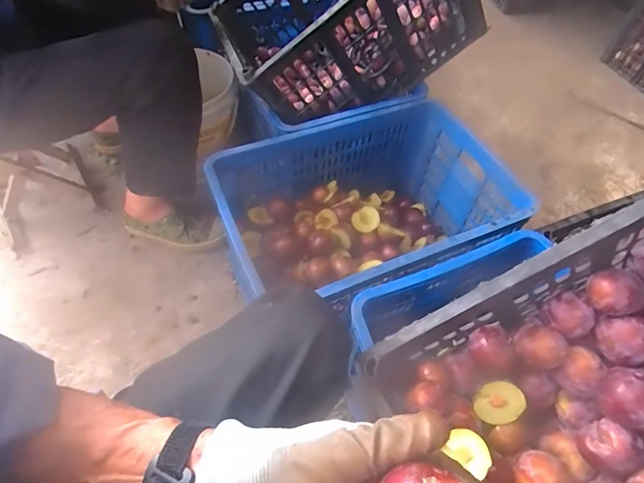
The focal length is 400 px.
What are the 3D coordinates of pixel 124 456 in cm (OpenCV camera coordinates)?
(-13.7, 14.9, 27.9)

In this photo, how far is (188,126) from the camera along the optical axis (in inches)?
41.07

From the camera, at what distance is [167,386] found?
0.399m

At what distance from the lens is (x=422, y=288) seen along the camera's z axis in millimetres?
667

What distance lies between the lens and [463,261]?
66.5 cm

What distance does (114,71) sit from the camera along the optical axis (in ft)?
2.387

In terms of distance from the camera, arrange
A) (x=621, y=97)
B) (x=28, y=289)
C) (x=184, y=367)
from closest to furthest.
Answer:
(x=184, y=367) < (x=28, y=289) < (x=621, y=97)

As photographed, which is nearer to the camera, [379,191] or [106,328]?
[106,328]

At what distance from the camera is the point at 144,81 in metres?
0.701

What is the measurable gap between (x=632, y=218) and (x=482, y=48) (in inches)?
67.08

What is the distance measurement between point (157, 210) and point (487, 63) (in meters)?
1.503

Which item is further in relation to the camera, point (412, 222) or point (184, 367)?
point (412, 222)

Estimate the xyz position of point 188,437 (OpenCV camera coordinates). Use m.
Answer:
(-0.092, 0.135, 0.276)

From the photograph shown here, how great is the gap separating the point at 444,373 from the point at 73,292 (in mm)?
868

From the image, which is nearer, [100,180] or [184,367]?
[184,367]

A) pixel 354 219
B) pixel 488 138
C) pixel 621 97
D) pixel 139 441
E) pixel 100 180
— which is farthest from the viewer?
pixel 621 97

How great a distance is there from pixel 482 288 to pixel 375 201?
2.051 ft

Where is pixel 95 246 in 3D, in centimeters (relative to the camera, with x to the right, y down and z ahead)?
(-58.7, 1.4, 104.1)

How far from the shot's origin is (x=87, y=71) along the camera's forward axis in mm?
744

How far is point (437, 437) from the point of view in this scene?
0.235 meters

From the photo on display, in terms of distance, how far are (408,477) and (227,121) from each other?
1.006 metres

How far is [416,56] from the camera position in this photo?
3.092 ft

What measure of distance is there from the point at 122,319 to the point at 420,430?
2.817 ft
